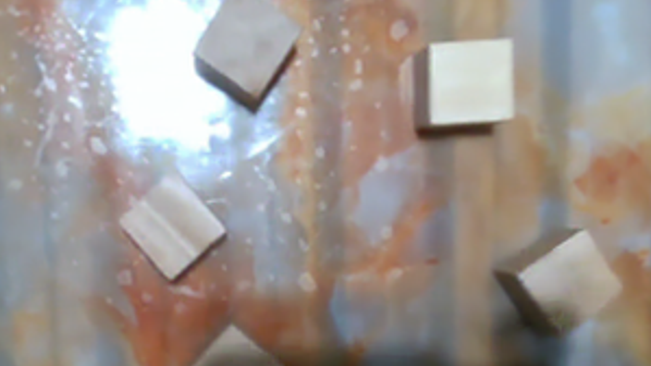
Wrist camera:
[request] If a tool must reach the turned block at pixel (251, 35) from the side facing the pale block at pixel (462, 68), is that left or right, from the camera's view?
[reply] right
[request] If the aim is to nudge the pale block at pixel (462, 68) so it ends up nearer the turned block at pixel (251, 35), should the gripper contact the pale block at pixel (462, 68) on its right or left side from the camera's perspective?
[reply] right
